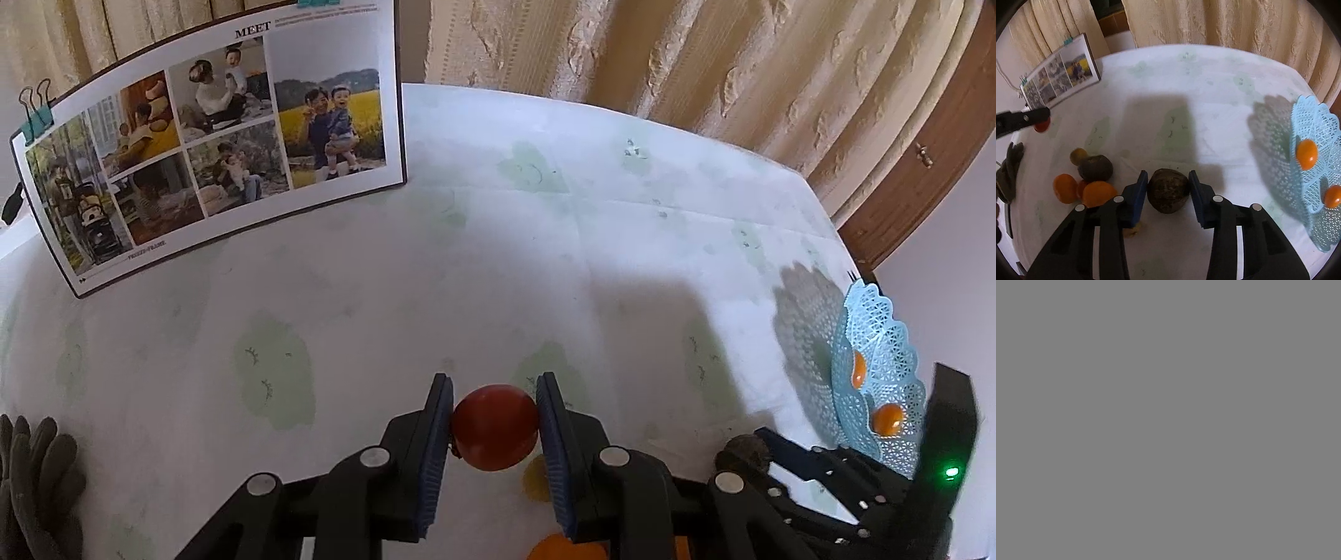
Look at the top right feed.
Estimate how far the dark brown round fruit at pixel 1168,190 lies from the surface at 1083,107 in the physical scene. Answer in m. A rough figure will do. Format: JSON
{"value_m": 0.24}
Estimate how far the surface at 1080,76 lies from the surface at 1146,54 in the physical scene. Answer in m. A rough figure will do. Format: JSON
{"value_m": 0.18}
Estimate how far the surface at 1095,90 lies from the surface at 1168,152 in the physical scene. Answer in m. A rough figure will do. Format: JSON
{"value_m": 0.23}
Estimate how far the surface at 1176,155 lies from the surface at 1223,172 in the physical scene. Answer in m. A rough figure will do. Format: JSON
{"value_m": 0.05}
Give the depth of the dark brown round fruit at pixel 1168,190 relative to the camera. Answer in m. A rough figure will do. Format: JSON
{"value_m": 0.10}
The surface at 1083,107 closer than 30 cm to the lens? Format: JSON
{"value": true}
